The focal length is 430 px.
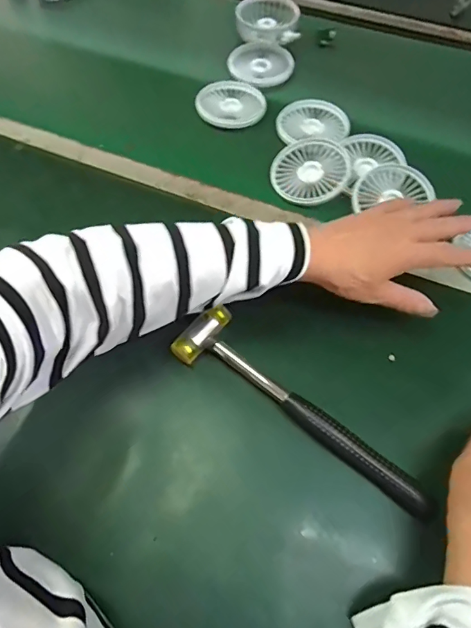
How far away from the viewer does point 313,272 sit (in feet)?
1.140

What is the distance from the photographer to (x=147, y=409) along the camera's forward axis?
1.232 feet

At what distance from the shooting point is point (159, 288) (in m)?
0.321

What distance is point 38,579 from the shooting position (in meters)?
0.264

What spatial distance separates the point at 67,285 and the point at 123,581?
219 millimetres

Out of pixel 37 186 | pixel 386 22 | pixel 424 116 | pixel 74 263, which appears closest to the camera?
pixel 74 263

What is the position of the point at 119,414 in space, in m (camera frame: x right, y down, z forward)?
(-0.100, 0.087, 0.372)

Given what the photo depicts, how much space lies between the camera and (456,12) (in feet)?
2.156

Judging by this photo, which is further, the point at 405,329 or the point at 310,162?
the point at 310,162

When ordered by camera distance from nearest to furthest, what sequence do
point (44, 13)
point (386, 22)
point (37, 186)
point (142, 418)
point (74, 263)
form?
point (74, 263)
point (142, 418)
point (37, 186)
point (386, 22)
point (44, 13)

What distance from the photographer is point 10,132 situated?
52.9cm

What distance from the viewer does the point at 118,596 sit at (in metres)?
0.311

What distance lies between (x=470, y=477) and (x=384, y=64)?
571 millimetres

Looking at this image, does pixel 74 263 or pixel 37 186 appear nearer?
pixel 74 263

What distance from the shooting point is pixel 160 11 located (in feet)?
2.537

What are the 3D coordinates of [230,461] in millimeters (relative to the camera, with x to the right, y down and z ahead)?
(-4, 123, 358)

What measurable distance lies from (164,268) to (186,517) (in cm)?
19.6

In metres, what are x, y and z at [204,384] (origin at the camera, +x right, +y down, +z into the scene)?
(-0.027, 0.063, 0.382)

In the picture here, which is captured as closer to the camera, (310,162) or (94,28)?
(310,162)

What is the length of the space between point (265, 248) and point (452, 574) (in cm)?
24.9

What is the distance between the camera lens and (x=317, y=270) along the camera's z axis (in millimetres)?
346

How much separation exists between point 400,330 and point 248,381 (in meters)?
0.152

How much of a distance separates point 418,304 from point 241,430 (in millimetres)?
186
